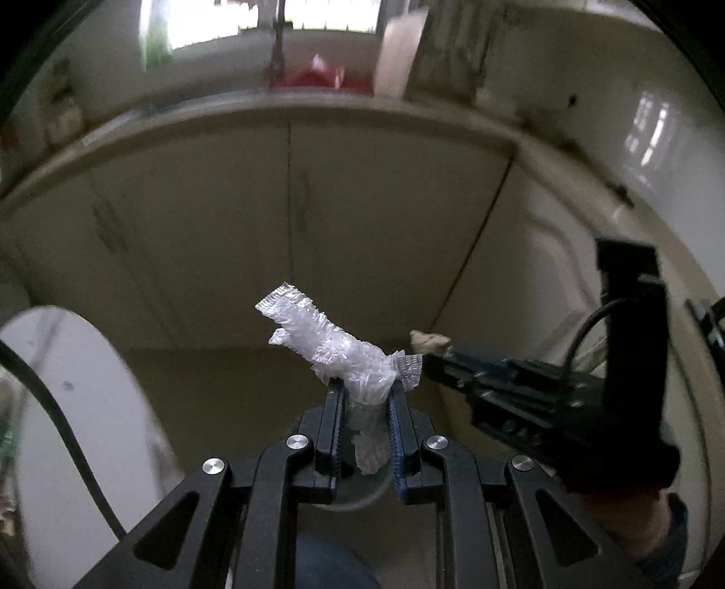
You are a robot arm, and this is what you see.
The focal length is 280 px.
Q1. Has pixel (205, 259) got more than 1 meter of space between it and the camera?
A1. no

